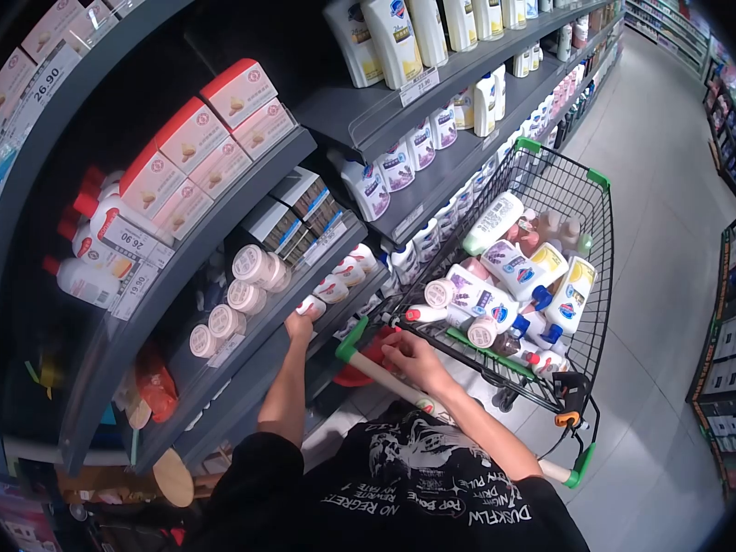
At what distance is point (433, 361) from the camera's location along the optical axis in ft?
1.289

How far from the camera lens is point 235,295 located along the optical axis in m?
0.496

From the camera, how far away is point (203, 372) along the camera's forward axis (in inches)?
18.77

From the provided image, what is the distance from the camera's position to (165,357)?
22.01 inches

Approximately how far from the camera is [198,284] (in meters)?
0.513

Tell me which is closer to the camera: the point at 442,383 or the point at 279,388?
the point at 442,383

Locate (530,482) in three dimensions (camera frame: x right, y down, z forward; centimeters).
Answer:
(22.7, 28.1, 26.1)

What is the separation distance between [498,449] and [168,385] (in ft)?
2.185

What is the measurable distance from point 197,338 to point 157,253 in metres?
0.276

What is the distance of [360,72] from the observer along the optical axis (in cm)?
43.5

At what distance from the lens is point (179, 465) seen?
2.135 feet

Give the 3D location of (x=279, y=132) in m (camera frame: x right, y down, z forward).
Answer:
(-0.109, -0.180, 0.308)

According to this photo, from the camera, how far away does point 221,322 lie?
0.484m

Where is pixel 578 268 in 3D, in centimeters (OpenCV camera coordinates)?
(54.5, -2.0, 58.2)

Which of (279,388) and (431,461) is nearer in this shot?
(431,461)

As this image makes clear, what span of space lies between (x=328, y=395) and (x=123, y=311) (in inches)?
42.30

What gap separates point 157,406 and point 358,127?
2.292ft

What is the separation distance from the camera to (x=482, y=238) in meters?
0.705

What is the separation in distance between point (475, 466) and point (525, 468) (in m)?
0.105

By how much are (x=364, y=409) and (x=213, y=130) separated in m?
1.330
